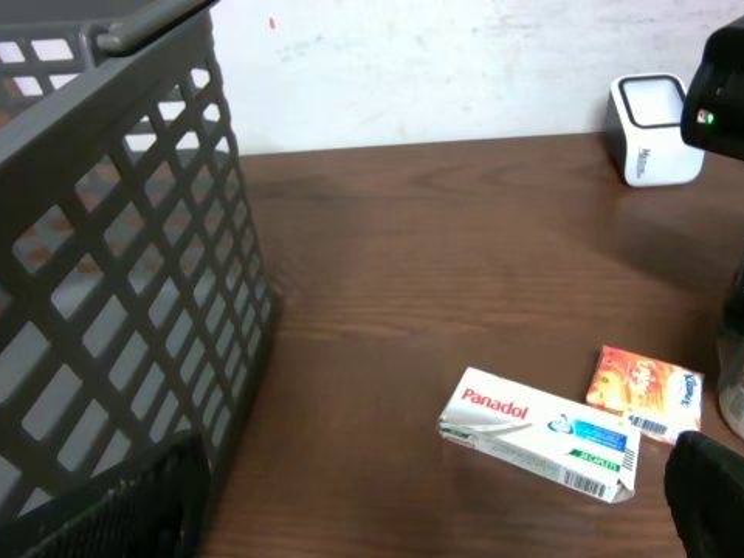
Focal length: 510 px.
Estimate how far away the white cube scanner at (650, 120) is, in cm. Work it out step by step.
True size ≈ 13.0 cm
Opposite edges: (644, 75), (660, 185)
Size in the image = √((660 − 644)² + (185 − 75)²) = 111 px
Depth = focal length × true size / size in the image = 510 × 13.0 / 111 = 59.7 cm
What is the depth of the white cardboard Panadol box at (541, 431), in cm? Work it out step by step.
True size ≈ 12.5 cm
Opposite edges: (453, 397), (634, 468)
Size in the image = √((634 − 453)² + (468 − 397)²) = 194 px
Depth = focal length × true size / size in the image = 510 × 12.5 / 194 = 32.9 cm
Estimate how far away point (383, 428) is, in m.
0.371
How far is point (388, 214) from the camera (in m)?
0.563
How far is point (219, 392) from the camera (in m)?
0.312
